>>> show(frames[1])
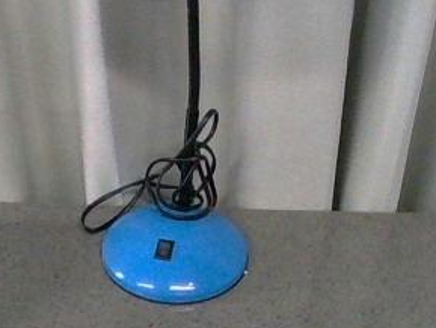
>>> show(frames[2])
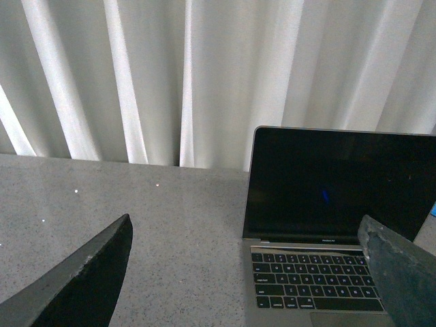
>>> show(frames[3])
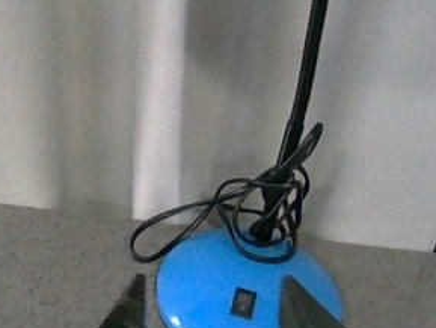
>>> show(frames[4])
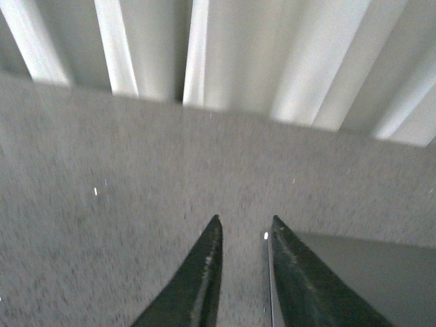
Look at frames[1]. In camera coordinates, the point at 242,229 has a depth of 625 mm.
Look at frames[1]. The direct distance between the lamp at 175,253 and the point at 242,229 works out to 107 mm.
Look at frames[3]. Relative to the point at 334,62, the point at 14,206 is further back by 70 mm.
